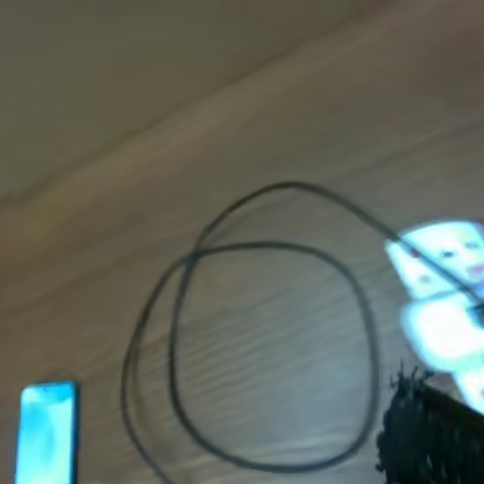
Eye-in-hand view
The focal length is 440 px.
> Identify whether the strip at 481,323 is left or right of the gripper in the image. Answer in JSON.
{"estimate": "right"}
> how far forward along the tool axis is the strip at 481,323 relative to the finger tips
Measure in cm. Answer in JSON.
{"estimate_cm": 15.8}
